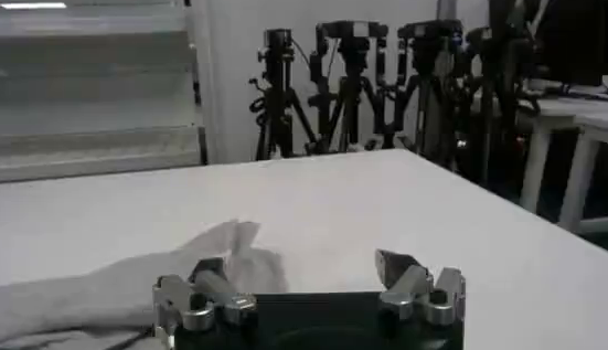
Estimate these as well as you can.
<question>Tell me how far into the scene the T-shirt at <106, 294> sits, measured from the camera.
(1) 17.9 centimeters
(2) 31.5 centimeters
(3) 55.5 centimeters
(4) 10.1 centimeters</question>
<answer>2</answer>
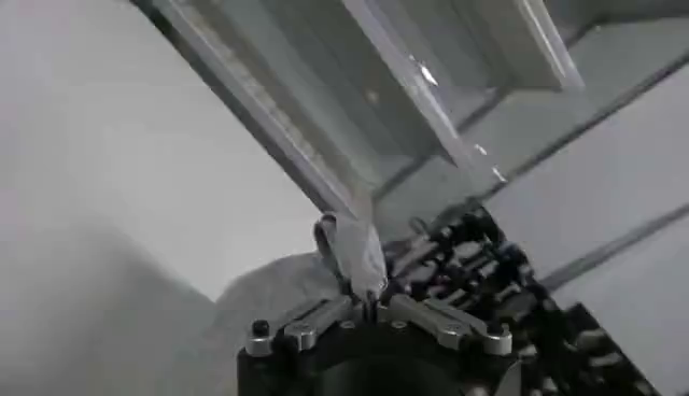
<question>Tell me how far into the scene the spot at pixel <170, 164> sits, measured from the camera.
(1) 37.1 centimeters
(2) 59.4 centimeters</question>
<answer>1</answer>
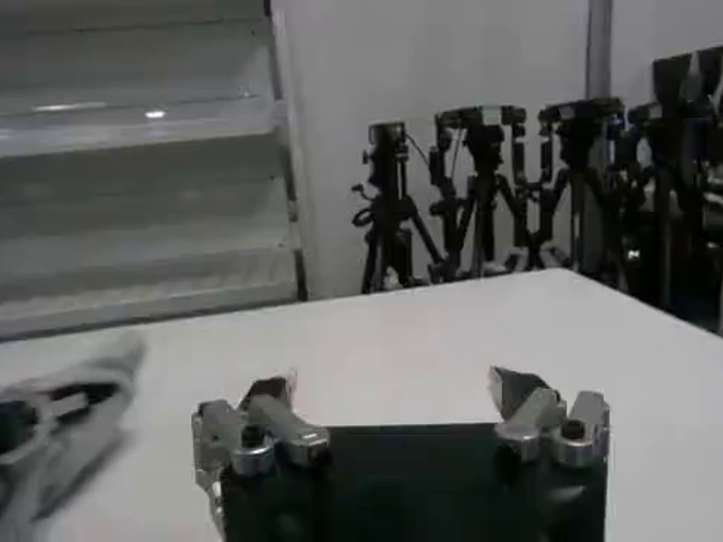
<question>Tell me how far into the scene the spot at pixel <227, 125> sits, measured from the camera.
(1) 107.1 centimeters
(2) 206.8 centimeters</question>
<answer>1</answer>
